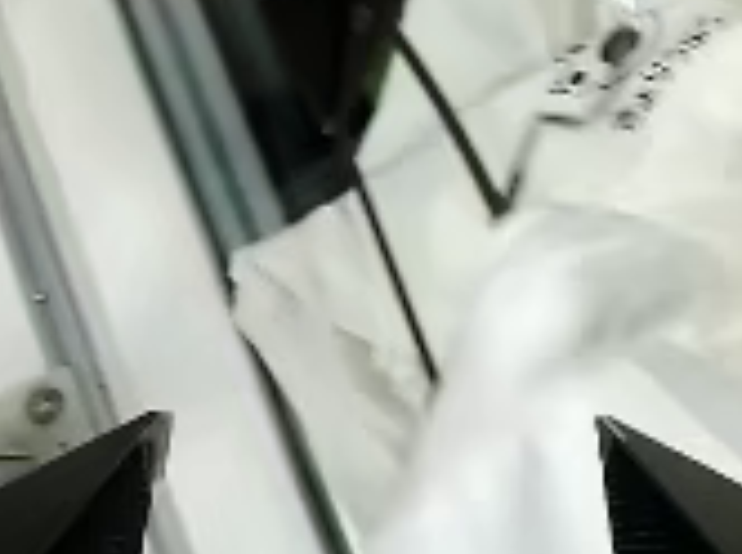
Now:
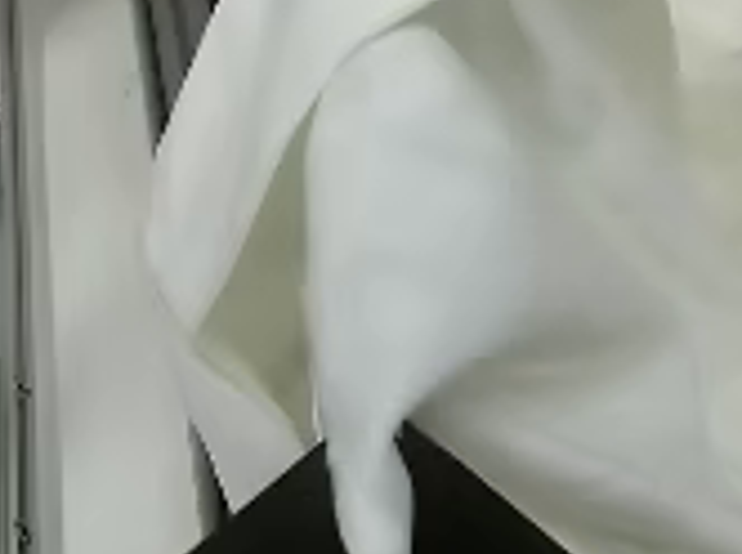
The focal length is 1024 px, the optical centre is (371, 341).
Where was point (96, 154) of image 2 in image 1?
[112, 141]
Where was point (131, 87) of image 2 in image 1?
[127, 60]
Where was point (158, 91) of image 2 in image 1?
[158, 67]
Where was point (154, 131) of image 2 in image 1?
[168, 118]
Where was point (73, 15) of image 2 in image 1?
out of view
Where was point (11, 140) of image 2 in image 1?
[11, 121]
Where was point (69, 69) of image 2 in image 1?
[46, 31]
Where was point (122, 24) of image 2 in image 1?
out of view
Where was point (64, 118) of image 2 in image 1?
[62, 95]
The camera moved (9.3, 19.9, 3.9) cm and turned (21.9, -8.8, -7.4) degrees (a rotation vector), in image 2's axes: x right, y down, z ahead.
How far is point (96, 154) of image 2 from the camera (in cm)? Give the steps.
Match in image 1: (112, 141)
Lens distortion: small
Without the rotation = (112, 141) rotated by (-21.9, 8.8, 7.4) degrees = (278, 516)
Parallax in y = 516 - 154 = 362 px
Pixels from centre = 516 - 341 = 175 px
Depth = (focal length * move down - pixels from centre * move ahead) / parallax = (1024 * 19.9 - 175 * 3.9) / 362 = (20377.6 - 682.5) / 362 = 19695.1 / 362 = 54.4 cm
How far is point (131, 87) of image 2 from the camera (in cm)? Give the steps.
Match in image 1: (127, 60)
Lens distortion: small
Without the rotation = (127, 60) rotated by (-21.9, 8.8, 7.4) degrees = (306, 443)
Parallax in y = 443 - 87 = 356 px
Pixels from centre = 443 - 341 = 102 px
Depth = (focal length * move down - pixels from centre * move ahead) / parallax = (1024 * 19.9 - 102 * 3.9) / 356 = (20377.6 - 397.8) / 356 = 19979.8 / 356 = 56.1 cm
